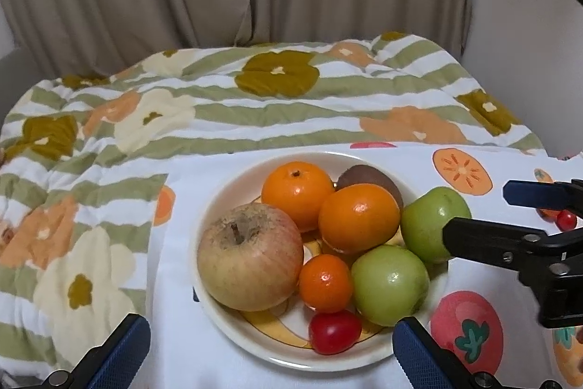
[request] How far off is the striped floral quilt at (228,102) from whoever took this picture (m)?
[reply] 0.736
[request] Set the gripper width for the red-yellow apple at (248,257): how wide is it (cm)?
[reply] 6.7
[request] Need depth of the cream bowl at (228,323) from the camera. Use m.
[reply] 0.176
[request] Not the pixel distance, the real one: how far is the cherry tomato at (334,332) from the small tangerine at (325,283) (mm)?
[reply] 34
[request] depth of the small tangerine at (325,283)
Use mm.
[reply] 166
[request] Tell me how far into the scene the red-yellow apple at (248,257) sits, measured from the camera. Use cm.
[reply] 16.5
